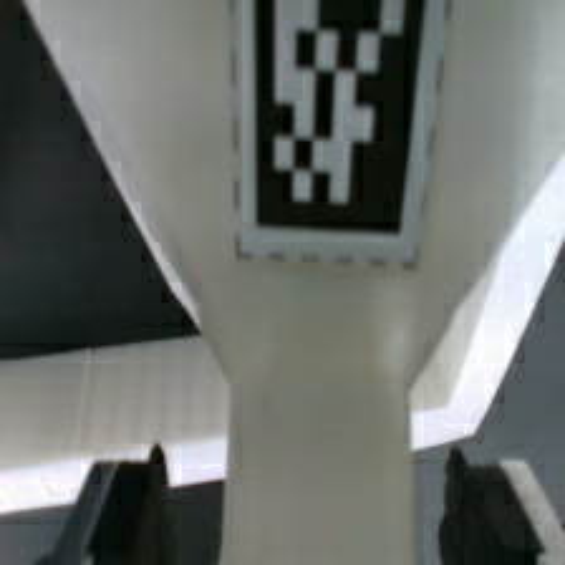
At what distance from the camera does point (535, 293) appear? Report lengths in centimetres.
14 cm
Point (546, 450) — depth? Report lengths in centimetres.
27 cm
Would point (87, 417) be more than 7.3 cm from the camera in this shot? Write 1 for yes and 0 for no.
1
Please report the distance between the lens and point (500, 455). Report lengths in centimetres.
27 cm
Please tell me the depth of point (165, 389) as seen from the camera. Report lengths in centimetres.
17 cm
